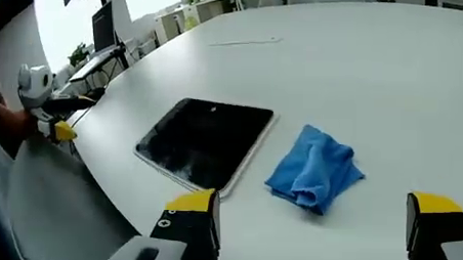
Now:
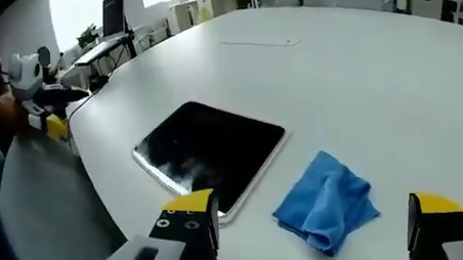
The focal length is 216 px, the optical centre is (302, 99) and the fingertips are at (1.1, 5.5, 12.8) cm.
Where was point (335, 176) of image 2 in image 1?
[319, 144]
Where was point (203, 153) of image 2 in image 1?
[199, 140]
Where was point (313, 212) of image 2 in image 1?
[301, 175]
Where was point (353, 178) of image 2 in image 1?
[337, 146]
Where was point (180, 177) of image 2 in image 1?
[180, 164]
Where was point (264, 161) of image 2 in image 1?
[255, 140]
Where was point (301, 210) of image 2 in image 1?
[291, 177]
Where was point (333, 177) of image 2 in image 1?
[317, 145]
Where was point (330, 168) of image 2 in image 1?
[314, 138]
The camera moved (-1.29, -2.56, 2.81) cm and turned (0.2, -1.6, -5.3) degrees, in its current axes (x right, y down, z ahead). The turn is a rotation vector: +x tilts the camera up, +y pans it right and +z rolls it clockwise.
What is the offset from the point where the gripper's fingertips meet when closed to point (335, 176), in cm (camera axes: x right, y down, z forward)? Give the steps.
Same point in image 1: (319, 144)
Lens distortion: too large to triangulate
Depth by eye ≈ 20.0 cm
Right of the camera ≈ 3.2 cm
Down from the camera ≈ 7.6 cm
Offset = (right, down, depth) - fingertips = (3.2, 7.6, 20.0) - (1.1, 5.5, 12.8) = (2.1, 2.1, 7.2) cm
Would the fingertips close on that exact spot? no
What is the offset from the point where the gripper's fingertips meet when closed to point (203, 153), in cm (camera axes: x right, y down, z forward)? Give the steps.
Same point in image 1: (199, 140)
Lens distortion: too large to triangulate
Depth by eye ≈ 26.7 cm
Right of the camera ≈ -13.6 cm
Down from the camera ≈ 7.4 cm
Offset = (right, down, depth) - fingertips = (-13.6, 7.4, 26.7) - (1.1, 5.5, 12.8) = (-14.7, 1.9, 13.9) cm
Would the fingertips close on that exact spot? no
